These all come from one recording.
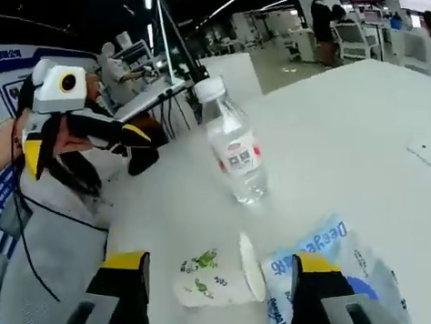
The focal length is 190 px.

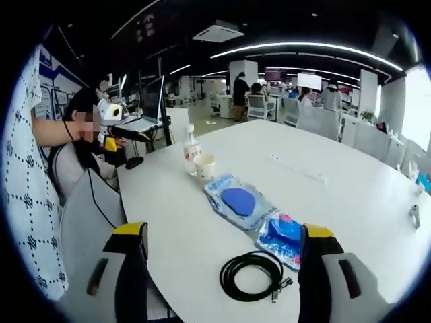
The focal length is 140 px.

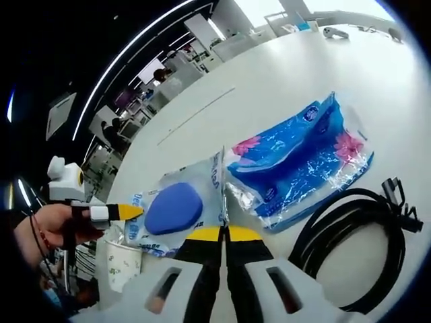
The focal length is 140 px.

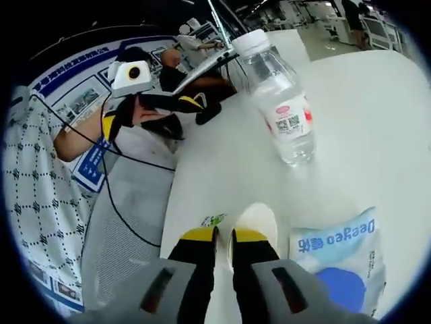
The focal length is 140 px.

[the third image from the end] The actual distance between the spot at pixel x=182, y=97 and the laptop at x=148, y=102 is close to five hundred six centimetres.
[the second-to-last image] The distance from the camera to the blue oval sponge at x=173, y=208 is eighteen centimetres.
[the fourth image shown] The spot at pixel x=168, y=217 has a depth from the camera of twenty-eight centimetres.
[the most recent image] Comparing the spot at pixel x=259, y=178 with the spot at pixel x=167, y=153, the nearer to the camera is the spot at pixel x=259, y=178.
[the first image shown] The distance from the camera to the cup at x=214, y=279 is fourteen centimetres.
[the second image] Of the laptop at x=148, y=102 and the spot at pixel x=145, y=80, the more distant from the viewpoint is the spot at pixel x=145, y=80.
